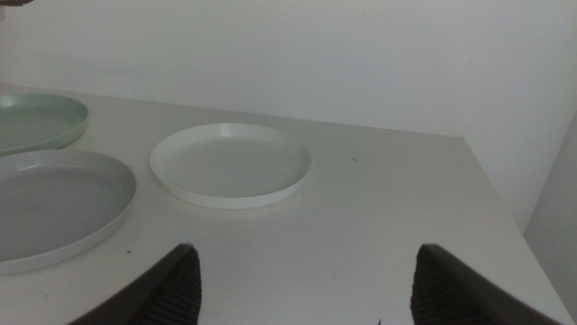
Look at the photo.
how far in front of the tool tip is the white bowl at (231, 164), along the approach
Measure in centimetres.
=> 36 centimeters
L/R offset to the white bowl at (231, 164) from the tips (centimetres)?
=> 8 centimeters left
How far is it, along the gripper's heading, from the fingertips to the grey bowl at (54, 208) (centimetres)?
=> 26 centimeters
